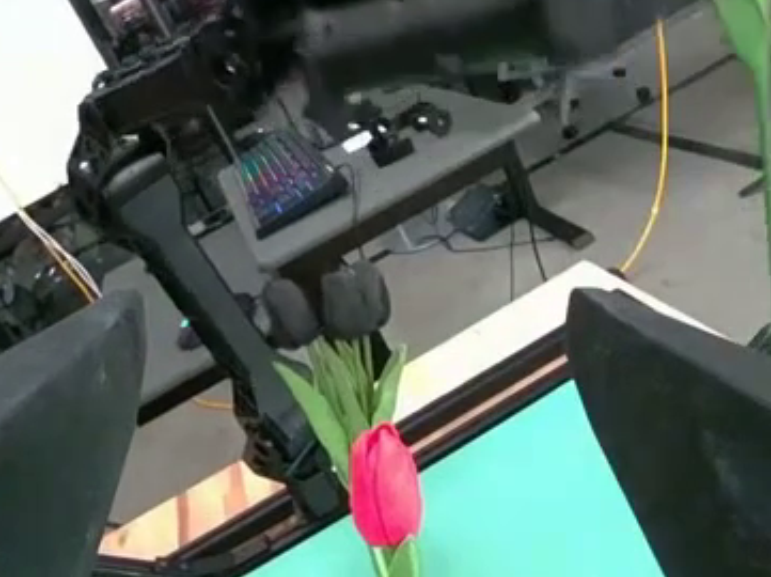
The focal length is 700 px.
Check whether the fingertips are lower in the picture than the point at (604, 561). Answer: Nope.
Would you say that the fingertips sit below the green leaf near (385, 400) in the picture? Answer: Nope.
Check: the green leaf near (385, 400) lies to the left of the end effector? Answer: Nope
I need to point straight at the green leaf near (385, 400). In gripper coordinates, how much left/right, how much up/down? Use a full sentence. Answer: It's 0.034 meters to the right and 0.192 meters down in the gripper's frame.
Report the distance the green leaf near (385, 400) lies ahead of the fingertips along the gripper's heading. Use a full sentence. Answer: For the fingertips to be even with the green leaf near (385, 400), the arm must advance 0.236 meters.
